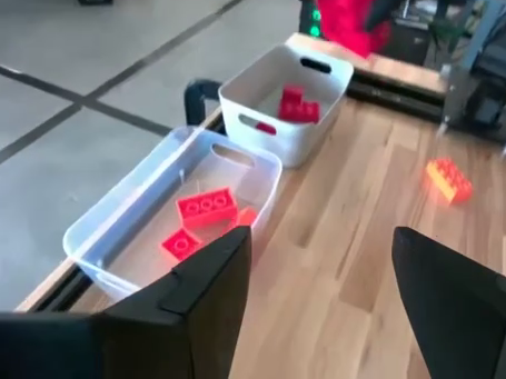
Input: Suppose a hand passes sideways just in front of the lens, blocking the orange block at (450, 180) later than the red block at (206, 208). From which side, right or left, did it enter?
Output: left
Input: Pushing the orange block at (450, 180) over toward the red block at (206, 208): right or left, camera view?
Output: left
